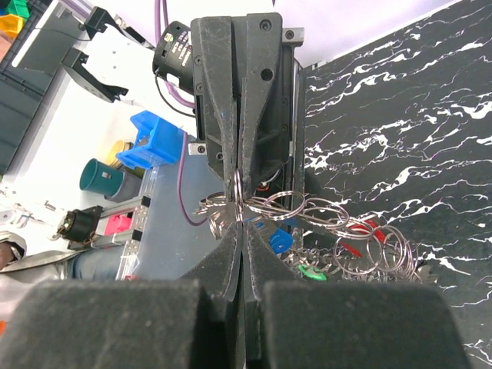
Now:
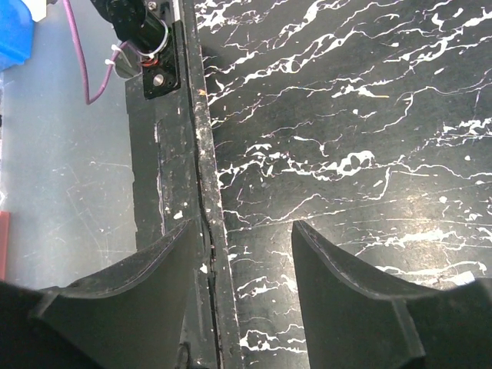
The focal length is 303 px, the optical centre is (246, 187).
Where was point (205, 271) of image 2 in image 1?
out of view
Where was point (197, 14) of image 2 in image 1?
[306, 156]
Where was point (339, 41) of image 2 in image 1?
[426, 208]
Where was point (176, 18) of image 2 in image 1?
[289, 155]
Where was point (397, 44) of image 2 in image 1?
[484, 225]
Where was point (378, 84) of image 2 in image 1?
[460, 260]
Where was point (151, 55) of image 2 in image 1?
[264, 183]
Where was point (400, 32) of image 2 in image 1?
[487, 214]
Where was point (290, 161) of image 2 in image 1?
hidden
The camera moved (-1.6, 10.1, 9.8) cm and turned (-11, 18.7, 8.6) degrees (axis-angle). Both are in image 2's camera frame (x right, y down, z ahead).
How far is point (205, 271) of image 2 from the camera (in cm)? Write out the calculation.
In image 1: out of view, so can't triangulate
Estimated depth: about 41.4 cm
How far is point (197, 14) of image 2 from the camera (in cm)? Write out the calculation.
In image 1: (306, 156)
Lens distortion: small
Without the rotation = (306, 156) rotated by (11, -18.7, -8.6) degrees = (197, 94)
Disparity in y = 94 - 14 = 80 px
Pixels from centre = 94 - 187 = -93 px
Depth = (focal length * move down - pixels from centre * move ahead) / disparity = (303 * 10.1 - (-93) * 9.8) / 80 = (3060.3 - (-911.4)) / 80 = 3971.7 / 80 = 49.6 cm
